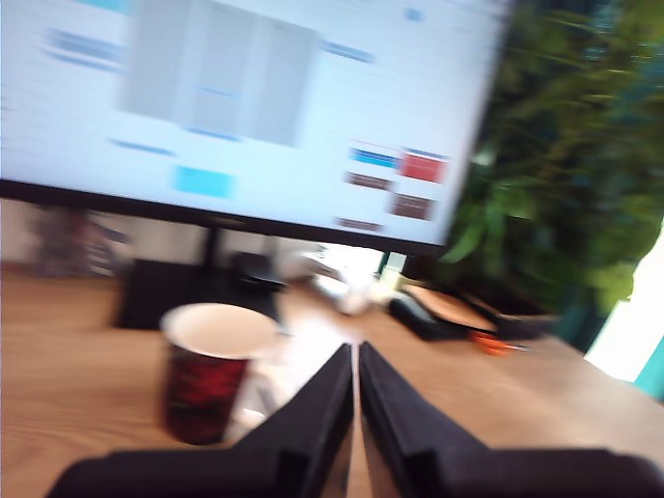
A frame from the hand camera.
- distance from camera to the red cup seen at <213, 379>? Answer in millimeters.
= 329
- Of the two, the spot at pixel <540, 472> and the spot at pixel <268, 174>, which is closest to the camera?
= spot at pixel <540, 472>
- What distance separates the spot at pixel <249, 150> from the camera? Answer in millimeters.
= 524
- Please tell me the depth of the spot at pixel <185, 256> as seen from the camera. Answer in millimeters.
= 681
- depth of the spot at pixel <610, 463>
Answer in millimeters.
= 54
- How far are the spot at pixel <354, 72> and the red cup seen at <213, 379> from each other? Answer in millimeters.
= 366
